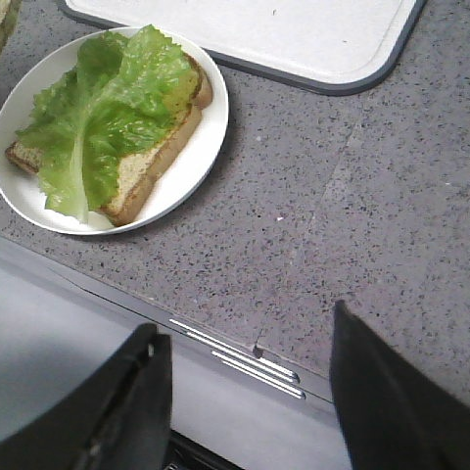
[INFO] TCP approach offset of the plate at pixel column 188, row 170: 0.244 m.
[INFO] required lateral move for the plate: Left.
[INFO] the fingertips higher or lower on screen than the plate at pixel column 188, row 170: Lower.
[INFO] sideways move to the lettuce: Left 0.094 m.
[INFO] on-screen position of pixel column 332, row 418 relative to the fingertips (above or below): Below.
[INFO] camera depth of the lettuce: 0.342 m.
